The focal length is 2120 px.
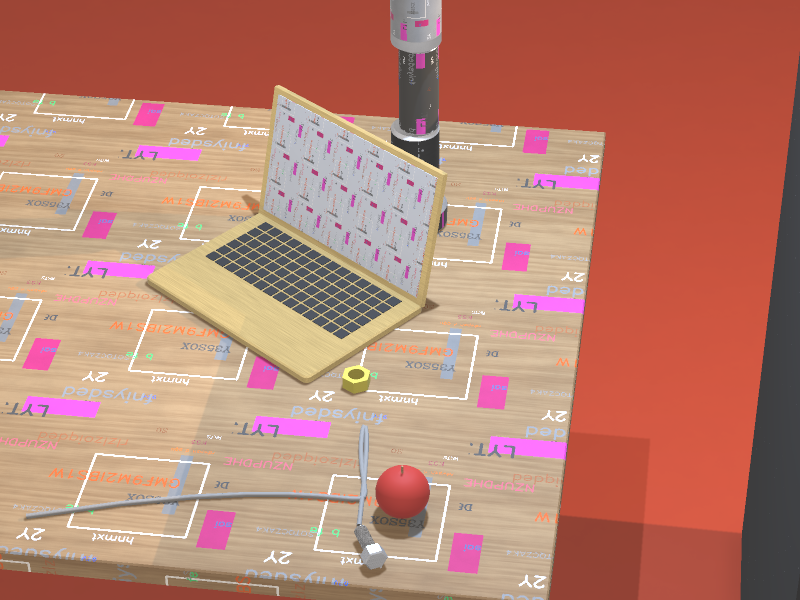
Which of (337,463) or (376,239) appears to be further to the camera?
(376,239)

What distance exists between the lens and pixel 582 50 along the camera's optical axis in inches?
191.42

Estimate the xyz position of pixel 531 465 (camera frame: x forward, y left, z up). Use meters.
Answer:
(2.541, -0.157, -0.198)

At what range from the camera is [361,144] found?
277.5 cm

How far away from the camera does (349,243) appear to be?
2838mm

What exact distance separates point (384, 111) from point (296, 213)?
1791 mm

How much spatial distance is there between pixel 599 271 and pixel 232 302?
4.998 feet

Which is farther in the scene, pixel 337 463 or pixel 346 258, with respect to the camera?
pixel 346 258

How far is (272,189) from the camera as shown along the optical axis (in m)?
2.918

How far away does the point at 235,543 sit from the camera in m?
2.438

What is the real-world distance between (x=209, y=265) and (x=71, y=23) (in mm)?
2274

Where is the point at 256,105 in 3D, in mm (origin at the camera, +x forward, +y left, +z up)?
(4684, 317, 429)

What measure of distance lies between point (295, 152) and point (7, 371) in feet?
1.613

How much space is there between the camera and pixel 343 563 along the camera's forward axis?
2.410m

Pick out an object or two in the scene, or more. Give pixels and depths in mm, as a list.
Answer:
- nut (356, 379): 2647 mm

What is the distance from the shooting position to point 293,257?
9.391 ft

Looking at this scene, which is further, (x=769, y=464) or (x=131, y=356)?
(x=769, y=464)

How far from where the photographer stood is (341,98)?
15.434 feet
